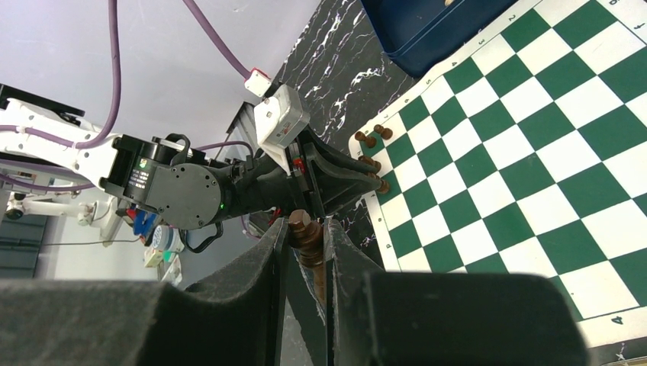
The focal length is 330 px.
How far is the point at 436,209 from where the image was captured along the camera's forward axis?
1.242ft

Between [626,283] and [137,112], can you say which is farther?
[137,112]

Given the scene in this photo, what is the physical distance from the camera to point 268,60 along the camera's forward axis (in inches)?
29.85

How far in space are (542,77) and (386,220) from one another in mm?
229

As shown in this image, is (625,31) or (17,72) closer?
(625,31)

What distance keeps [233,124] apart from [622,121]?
746 millimetres

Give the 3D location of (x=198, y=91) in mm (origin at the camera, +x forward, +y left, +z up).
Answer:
(742, 282, 215)

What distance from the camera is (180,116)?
0.76m

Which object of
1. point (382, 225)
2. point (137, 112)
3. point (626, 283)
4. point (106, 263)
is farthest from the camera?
point (106, 263)

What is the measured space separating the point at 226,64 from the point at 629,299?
0.74 metres

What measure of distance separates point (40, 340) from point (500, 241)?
35.4 cm

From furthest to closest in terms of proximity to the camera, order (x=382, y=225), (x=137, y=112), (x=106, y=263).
(x=106, y=263) → (x=137, y=112) → (x=382, y=225)

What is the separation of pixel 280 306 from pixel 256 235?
0.57 meters

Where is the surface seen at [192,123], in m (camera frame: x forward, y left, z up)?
(0.784, 0.312, 0.150)

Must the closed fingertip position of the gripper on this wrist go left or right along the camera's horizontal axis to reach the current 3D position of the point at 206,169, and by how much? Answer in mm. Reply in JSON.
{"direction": "left", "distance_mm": 91}

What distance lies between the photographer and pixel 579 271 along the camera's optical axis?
0.889 ft

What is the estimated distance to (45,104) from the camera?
43.1cm

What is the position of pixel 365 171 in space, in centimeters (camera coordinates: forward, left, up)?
(40.0, -4.9, 1.7)

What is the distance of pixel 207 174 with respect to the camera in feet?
0.91

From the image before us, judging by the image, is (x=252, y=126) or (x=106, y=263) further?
(x=106, y=263)

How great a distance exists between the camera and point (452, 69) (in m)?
0.41

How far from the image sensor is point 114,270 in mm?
2065

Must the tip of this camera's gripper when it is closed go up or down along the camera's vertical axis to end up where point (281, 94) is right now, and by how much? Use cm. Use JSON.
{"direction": "up", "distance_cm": 9.6}

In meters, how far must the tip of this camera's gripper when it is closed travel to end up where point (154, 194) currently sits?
0.18

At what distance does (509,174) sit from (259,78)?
26.0 cm

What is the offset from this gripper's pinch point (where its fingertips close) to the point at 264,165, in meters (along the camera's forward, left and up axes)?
(0.191, 0.053, 0.040)

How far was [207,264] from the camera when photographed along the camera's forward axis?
30.10 inches
